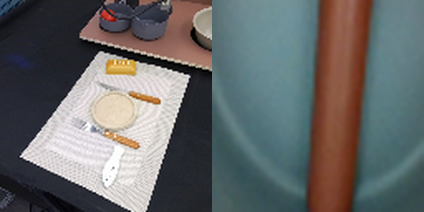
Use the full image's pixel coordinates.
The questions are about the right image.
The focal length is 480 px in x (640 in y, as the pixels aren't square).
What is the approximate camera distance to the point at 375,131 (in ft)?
0.872

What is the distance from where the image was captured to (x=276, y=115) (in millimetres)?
268

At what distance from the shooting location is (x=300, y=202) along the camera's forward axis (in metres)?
0.276

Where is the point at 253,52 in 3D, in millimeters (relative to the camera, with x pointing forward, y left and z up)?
(256, 35, 21)

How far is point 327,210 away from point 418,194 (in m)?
0.049

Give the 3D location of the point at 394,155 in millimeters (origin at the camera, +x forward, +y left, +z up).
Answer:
(267, -43, -21)

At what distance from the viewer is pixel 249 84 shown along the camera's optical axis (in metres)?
0.260

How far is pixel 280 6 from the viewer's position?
0.252 metres

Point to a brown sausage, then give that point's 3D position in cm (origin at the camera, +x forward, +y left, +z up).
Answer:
(343, 48), at (24.0, -1.3, 2.1)

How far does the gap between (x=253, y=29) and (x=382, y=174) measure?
0.308 ft

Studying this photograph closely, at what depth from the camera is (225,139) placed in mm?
263

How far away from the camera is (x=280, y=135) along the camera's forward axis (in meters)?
0.271

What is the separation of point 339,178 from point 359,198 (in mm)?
20

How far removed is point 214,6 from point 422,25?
0.353 ft

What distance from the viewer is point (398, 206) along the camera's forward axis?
0.256 meters
